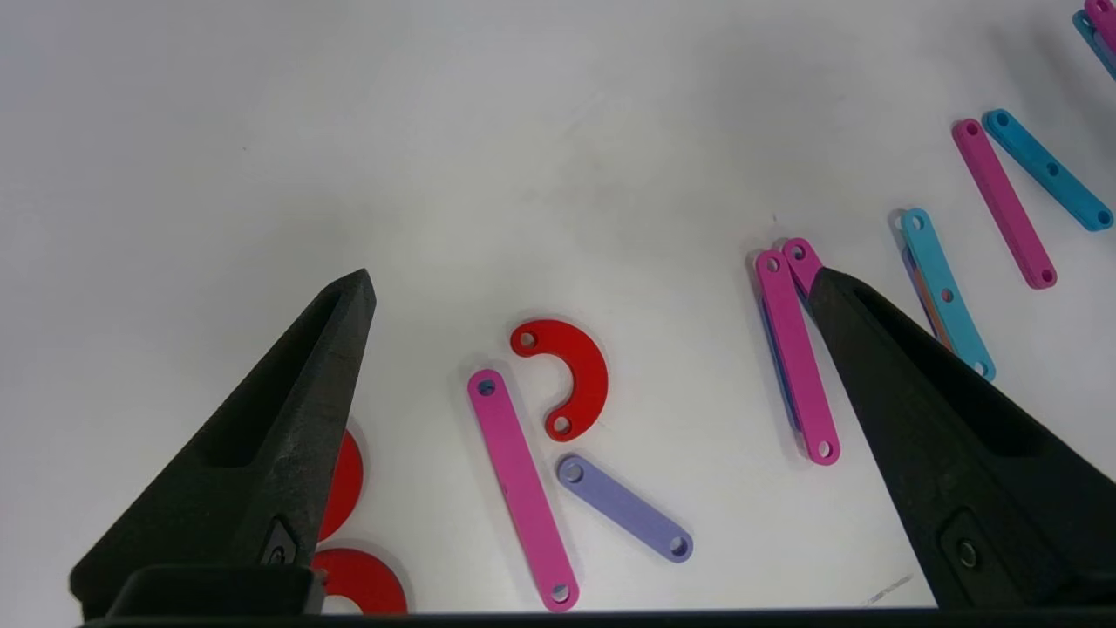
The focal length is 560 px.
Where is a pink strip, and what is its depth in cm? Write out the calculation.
Position in the image: (1017, 229)
Opposite edges: (961, 121), (1046, 287)
Size in pixels = √((1046 - 961)² + (287 - 121)²) = 186 px
Real size ≈ 12.5 cm
Depth = focal length × real size / size in pixels = 560 × 12.5 / 186 = 37.6 cm
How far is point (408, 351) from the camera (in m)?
0.305
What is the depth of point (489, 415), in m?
0.296
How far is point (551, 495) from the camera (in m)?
0.305
